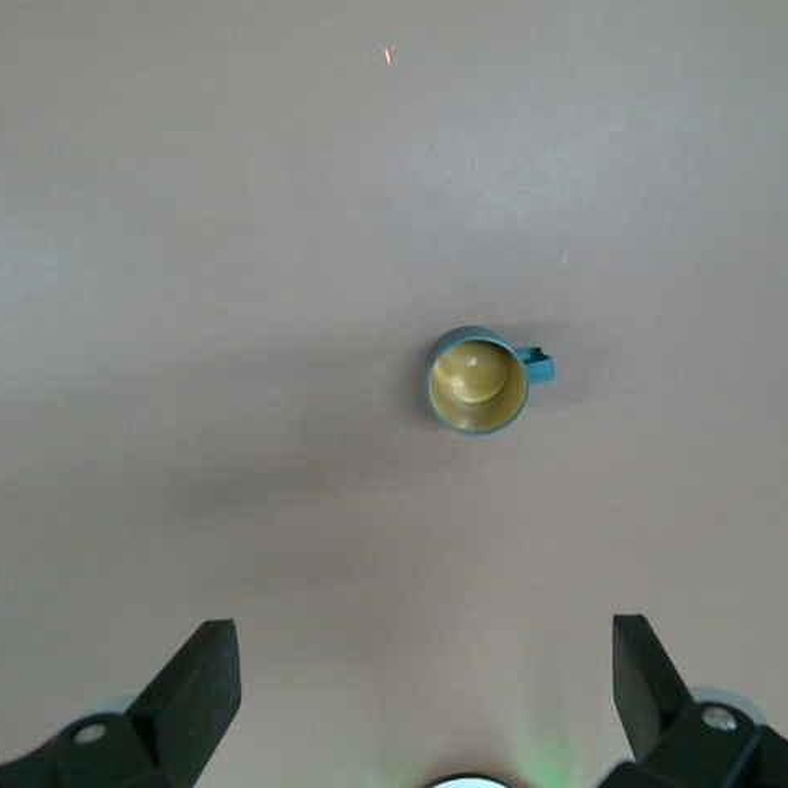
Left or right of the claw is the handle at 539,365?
right
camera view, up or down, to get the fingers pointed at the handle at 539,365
up
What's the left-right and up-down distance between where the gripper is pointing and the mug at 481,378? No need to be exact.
27 mm right; 26 mm up
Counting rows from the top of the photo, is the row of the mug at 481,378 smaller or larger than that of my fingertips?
smaller
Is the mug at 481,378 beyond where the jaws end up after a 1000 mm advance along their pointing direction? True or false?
false
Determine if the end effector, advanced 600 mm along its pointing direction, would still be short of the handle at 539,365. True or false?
false
